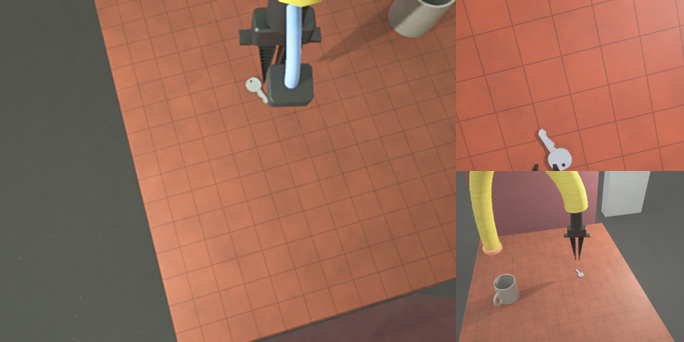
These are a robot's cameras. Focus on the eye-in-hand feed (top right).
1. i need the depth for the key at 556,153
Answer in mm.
About 208 millimetres from the camera.
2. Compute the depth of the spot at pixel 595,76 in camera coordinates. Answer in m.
Estimated at 0.209 metres.
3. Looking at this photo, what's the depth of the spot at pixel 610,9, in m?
The camera is 0.204 metres from the spot at pixel 610,9.
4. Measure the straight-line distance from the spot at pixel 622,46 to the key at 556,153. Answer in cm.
Estimated: 12.5 centimetres.
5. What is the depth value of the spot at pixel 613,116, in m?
The camera is 0.216 metres from the spot at pixel 613,116.
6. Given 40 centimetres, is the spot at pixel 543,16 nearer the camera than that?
Yes.
